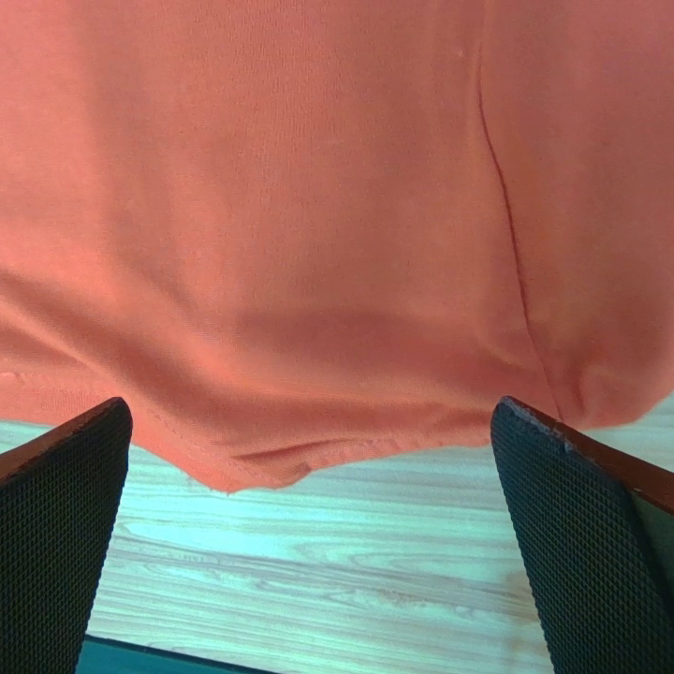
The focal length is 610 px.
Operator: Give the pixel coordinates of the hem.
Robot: x=288, y=449
